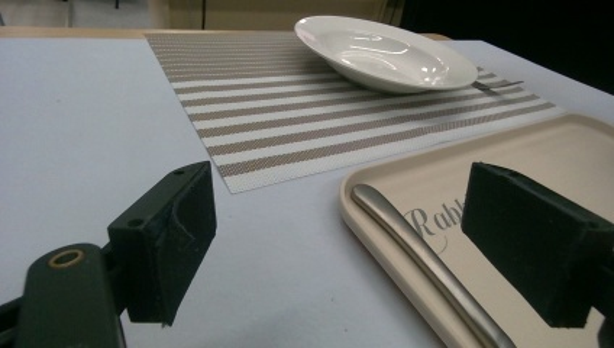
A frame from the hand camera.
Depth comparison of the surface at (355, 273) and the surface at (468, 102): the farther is the surface at (468, 102).
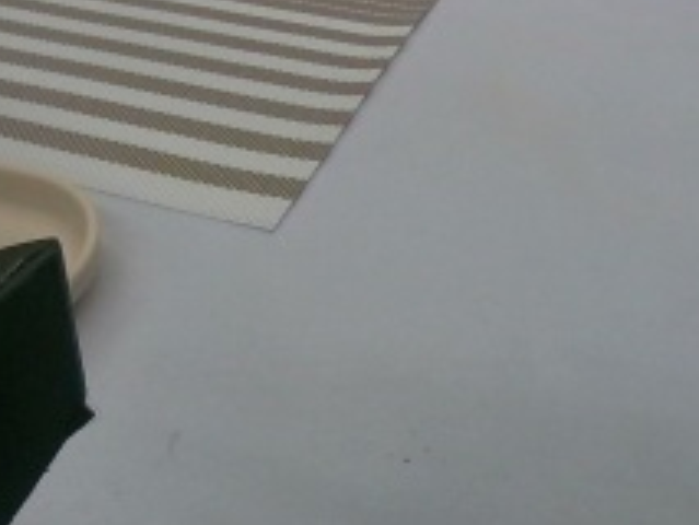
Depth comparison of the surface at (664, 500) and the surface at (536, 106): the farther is the surface at (536, 106).
